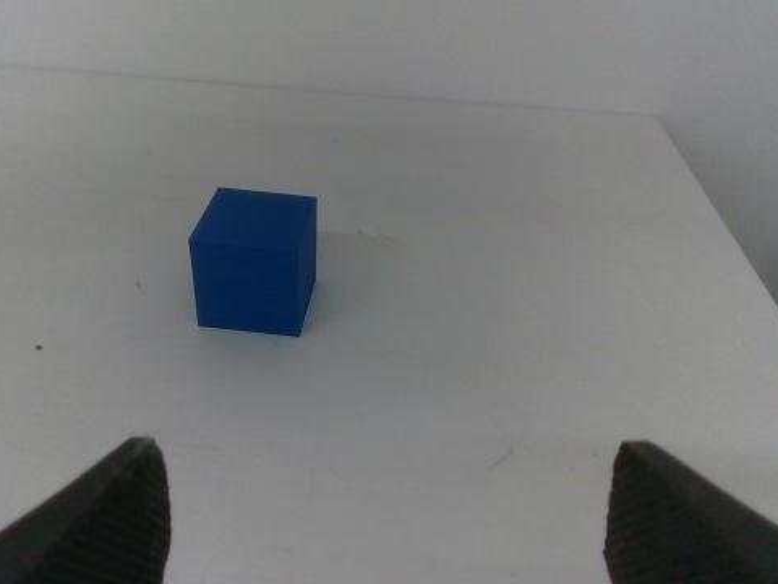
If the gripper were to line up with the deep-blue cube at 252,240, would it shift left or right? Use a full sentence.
Horizontally, the deep-blue cube at 252,240 is offset from the gripper to the left.
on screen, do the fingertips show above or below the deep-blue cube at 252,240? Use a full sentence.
In the photo, the fingertips are below the deep-blue cube at 252,240.
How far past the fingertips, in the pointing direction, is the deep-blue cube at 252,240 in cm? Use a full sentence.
Counting only the direction the gripper points, the deep-blue cube at 252,240 is ahead of the jaw tips by 22.7 centimeters.
